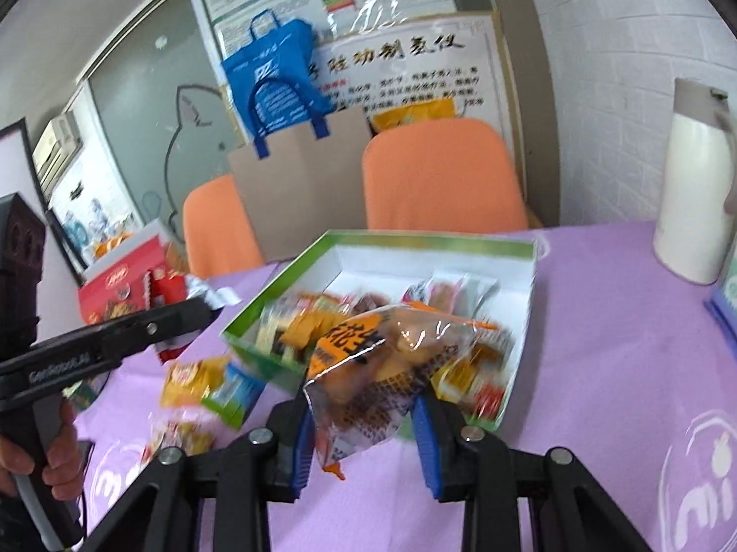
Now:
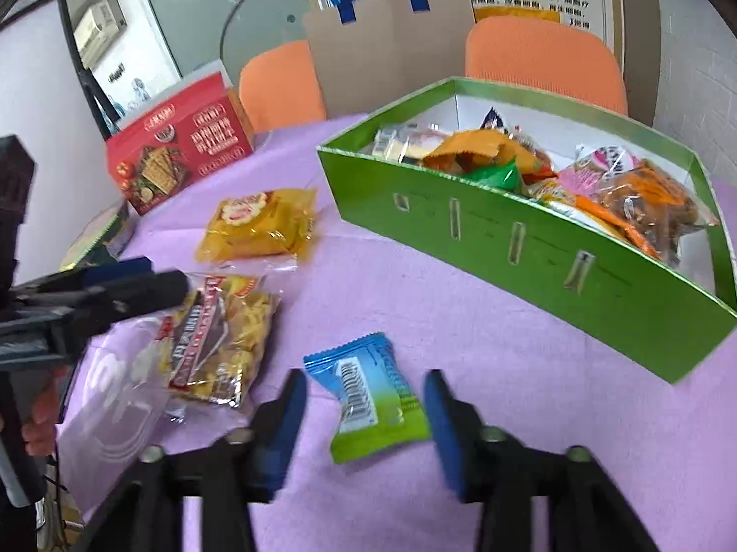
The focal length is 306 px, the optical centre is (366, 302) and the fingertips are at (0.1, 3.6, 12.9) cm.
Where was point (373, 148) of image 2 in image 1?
[260, 324]
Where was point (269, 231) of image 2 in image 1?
[202, 389]
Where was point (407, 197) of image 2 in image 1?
[273, 369]
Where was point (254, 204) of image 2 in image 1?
[191, 370]
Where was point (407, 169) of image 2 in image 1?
[264, 357]
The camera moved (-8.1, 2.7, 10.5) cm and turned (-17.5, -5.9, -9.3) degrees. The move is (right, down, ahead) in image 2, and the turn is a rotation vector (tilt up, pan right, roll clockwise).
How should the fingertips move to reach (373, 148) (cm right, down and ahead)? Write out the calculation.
In image 1: (260, 324)
Lens distortion: too large to triangulate
Estimated depth ~ 22.0 cm
Right of the camera ~ 0.6 cm
Down from the camera ~ -12.1 cm
Offset = (right, down, depth) - fingertips = (0.6, -12.1, 22.0) - (0.1, 3.6, 12.9) = (0.5, -15.7, 9.1) cm
Between the fingers? no
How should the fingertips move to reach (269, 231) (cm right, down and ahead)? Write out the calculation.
In image 1: (202, 389)
Lens distortion: too large to triangulate
Estimated depth ~ 20.6 cm
Right of the camera ~ -6.9 cm
Down from the camera ~ -5.0 cm
Offset = (right, down, depth) - fingertips = (-6.9, -5.0, 20.6) - (0.1, 3.6, 12.9) = (-7.0, -8.6, 7.7) cm
Between the fingers? no
